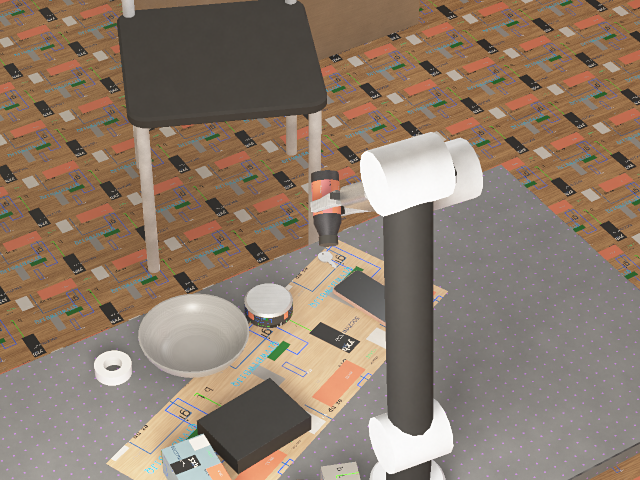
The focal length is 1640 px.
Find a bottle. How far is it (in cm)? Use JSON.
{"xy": [330, 215], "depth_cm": 253.5}
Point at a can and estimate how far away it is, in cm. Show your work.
Location: (268, 305)
Edge pixels: (244, 306), (292, 306)
Span in pixels = 292 - 244 = 48 px
Real span ≈ 8.3 cm
Distance = focal length × real span / span in pixels = 1640 × 8.3 / 48 = 283.6 cm
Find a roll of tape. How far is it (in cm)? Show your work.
Location: (109, 361)
Edge pixels: (94, 368), (131, 368)
Span in pixels = 131 - 94 = 37 px
Real span ≈ 6.2 cm
Distance = focal length × real span / span in pixels = 1640 × 6.2 / 37 = 274.8 cm
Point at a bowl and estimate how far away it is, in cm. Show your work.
Location: (193, 335)
Edge pixels: (138, 336), (248, 336)
Span in pixels = 248 - 138 = 110 px
Real span ≈ 18.7 cm
Distance = focal length × real span / span in pixels = 1640 × 18.7 / 110 = 278.8 cm
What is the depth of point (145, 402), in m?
2.73
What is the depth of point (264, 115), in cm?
357.1
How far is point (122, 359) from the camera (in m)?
2.78
